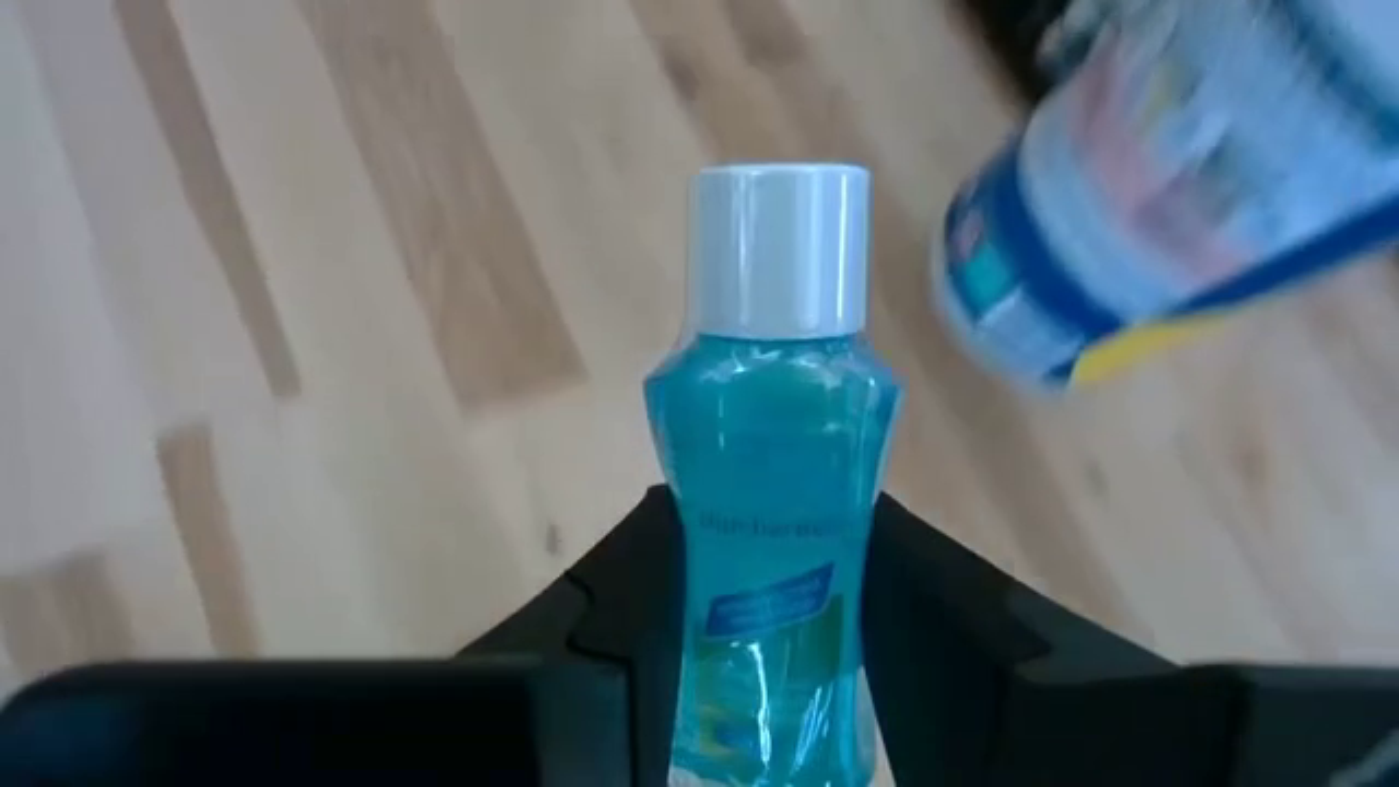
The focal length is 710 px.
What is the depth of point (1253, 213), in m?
0.197
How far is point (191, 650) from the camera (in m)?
0.200
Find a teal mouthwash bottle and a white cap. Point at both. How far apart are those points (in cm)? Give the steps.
Teal mouthwash bottle: at (757, 556), depth ≈ 8.9 cm
White cap: at (781, 237), depth ≈ 8.6 cm
Gap in the image plane ≈ 3.9 cm
Depth gap = 8.9 − 8.6 = 0.3 cm
Straight-line distance = √(gap in the image plane² + depth gap²) = √(3.9² + 0.3²) = 3.9 cm
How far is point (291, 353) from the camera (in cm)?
23.4
